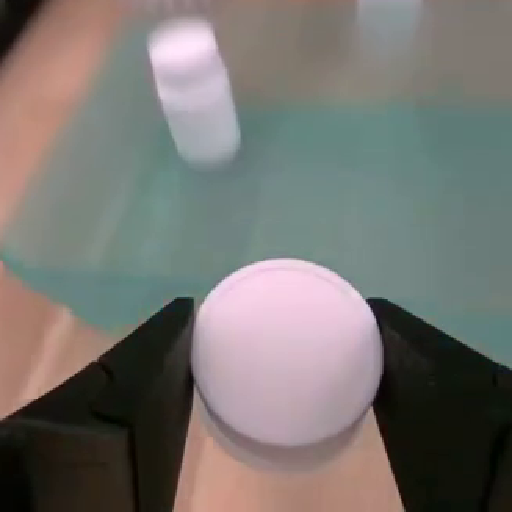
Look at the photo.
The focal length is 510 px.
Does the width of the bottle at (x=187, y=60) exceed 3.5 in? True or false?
false
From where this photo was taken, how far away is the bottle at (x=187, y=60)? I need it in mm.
About 253 mm.
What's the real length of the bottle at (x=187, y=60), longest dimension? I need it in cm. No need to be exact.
around 8 cm
